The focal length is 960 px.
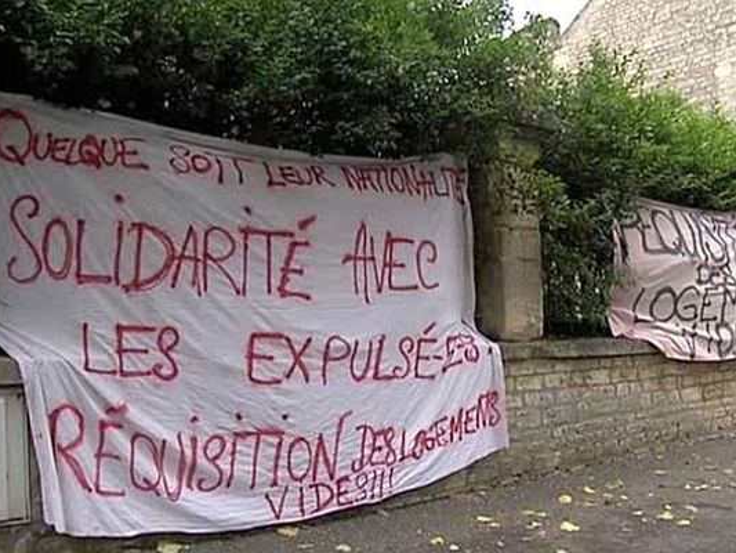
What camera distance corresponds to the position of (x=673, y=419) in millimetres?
8471

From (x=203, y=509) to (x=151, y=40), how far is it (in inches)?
94.4

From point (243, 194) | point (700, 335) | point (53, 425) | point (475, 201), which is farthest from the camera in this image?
point (700, 335)

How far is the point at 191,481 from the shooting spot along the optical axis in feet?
16.5

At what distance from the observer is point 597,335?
25.9 feet

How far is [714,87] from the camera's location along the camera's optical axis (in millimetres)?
18601

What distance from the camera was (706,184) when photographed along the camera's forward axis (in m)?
8.76

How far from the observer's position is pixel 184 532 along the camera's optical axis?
4995 mm

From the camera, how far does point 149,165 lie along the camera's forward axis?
5067 mm

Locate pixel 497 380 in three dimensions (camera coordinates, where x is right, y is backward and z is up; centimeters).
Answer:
(90, -668, -72)

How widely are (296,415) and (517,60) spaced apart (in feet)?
8.65

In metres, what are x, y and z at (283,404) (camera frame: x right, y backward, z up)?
(-0.47, -5.40, -0.72)

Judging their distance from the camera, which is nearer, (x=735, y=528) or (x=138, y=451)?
(x=138, y=451)

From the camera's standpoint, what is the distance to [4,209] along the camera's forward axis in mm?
4585

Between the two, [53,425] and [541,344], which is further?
[541,344]

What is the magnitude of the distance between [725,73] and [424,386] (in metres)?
14.7

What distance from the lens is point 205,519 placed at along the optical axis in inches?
198

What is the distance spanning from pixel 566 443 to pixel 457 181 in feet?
7.28

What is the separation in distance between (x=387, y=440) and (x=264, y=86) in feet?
7.40

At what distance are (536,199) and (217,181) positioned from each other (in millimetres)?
2802

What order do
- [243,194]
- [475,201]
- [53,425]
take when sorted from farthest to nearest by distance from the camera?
[475,201] > [243,194] > [53,425]

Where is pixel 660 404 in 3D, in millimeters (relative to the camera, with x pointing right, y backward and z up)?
(2541, -8332, -1109)
